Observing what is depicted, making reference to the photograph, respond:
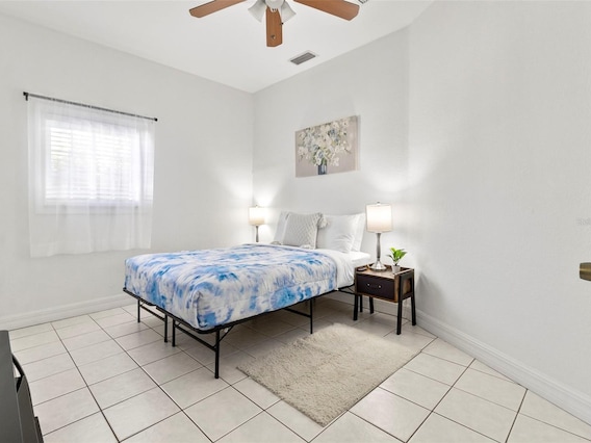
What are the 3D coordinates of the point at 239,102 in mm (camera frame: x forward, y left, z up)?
(4717, 865, 1830)

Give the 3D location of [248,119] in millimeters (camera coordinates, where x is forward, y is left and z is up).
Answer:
(4844, 756, 1614)

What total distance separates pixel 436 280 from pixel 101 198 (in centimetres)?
348

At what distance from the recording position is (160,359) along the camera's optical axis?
226 centimetres

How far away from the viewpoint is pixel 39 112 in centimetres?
286

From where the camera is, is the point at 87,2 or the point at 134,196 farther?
the point at 134,196

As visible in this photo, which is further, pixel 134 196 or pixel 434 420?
pixel 134 196

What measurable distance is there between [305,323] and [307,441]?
1.56m

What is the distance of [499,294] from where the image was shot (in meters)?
2.18

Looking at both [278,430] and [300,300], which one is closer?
[278,430]

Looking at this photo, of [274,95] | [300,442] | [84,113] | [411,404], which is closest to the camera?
[300,442]

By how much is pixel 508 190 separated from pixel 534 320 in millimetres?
819

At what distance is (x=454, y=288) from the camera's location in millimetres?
2608

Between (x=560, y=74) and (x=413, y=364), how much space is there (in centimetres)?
199

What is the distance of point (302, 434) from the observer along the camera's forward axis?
1539 millimetres

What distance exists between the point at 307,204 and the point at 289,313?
4.86 ft

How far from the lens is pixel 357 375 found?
2071mm

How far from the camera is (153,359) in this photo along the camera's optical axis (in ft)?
7.41

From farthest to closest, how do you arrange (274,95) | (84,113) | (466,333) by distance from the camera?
(274,95), (84,113), (466,333)

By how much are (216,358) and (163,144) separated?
9.42ft

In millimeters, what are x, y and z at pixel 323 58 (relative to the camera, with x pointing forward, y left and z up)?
(3812, -329, 1995)

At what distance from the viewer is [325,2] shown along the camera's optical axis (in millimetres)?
2206

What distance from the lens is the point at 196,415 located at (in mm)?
1650
